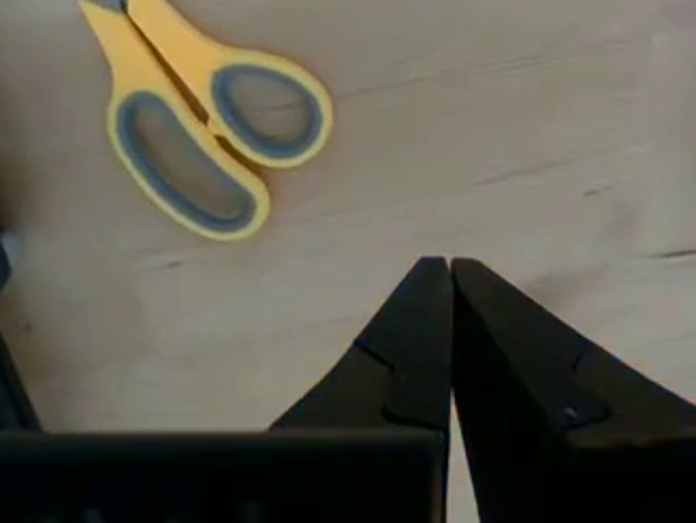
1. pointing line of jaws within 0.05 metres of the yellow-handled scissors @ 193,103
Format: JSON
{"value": false}
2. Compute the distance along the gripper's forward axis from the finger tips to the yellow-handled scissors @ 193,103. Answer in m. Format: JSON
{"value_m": 0.151}
